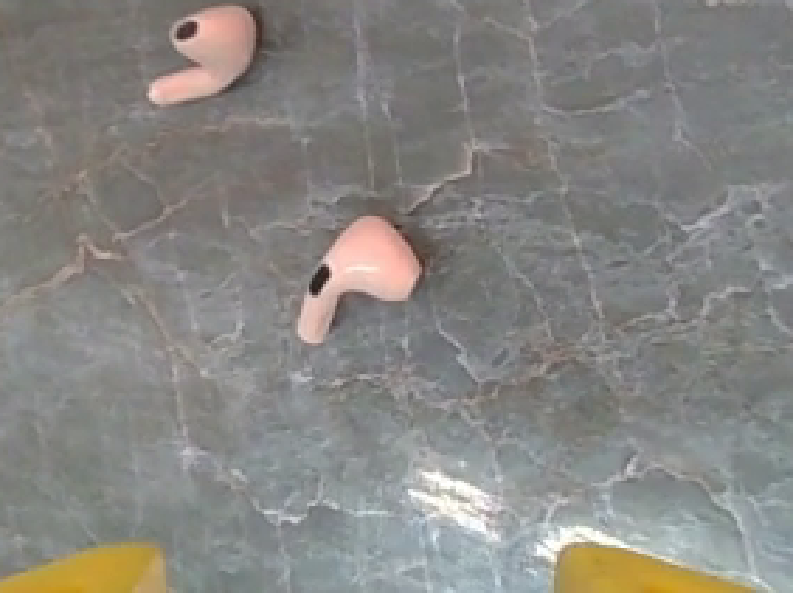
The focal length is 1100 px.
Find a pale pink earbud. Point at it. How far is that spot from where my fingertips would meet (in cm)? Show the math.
Where the fingertips would meet: pixel (361, 592), depth ≈ 9.3 cm
Pale pink earbud: pixel (366, 259), depth ≈ 19.6 cm
Forward = object depth - fingertip depth = 19.6 - 9.3 = 10.3 cm
Right of the fingertips ≈ 0.1 cm
Down from the fingertips ≈ -2.1 cm
Distance = sqrt(forward^2 + right^2 + down^2) = sqrt(10.3^2 + 0.1^2 + (-2.1)^2) = 10.5 cm
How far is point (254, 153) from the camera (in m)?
0.22
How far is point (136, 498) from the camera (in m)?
0.25
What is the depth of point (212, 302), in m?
0.23
